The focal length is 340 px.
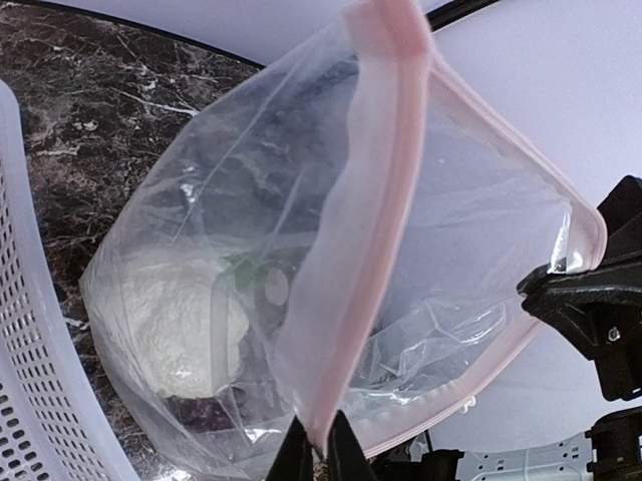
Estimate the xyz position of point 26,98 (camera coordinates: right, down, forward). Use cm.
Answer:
(-27.5, -13.8, 23.1)

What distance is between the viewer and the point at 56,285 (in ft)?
0.755

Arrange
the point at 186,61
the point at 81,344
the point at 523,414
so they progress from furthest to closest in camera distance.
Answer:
the point at 523,414, the point at 186,61, the point at 81,344

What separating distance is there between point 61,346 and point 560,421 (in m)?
0.780

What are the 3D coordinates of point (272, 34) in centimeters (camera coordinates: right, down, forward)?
(-6.8, -35.5, 51.4)

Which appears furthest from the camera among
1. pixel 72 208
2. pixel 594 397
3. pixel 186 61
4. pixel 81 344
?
pixel 594 397

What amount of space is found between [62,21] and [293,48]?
1.311 ft

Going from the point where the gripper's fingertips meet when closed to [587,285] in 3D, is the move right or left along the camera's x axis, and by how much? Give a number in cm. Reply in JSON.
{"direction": "right", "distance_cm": 9.6}

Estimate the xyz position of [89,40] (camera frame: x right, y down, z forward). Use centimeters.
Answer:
(-26.2, -23.7, 29.7)

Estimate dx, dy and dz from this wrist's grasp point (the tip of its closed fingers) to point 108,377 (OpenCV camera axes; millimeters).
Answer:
(-172, 59, 145)

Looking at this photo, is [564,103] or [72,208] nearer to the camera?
[72,208]

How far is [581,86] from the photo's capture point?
0.444m

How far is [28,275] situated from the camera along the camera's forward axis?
0.455ft

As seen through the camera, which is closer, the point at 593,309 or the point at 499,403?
the point at 593,309

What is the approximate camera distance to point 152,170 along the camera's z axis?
32.0 centimetres

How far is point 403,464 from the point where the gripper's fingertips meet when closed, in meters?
0.494

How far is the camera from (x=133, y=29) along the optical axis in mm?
353

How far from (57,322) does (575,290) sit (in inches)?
9.20

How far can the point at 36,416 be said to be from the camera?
167mm

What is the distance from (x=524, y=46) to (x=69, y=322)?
0.786m

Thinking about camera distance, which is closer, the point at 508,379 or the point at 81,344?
the point at 81,344

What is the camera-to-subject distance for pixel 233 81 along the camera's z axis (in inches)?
19.24

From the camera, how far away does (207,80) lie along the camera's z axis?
17.40 inches

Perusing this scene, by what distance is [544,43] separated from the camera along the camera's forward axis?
0.468 meters

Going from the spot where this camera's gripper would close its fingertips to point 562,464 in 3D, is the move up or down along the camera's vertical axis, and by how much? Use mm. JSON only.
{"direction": "down", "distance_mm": 224}

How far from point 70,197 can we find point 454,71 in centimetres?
66.0

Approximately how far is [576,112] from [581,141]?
0.054m
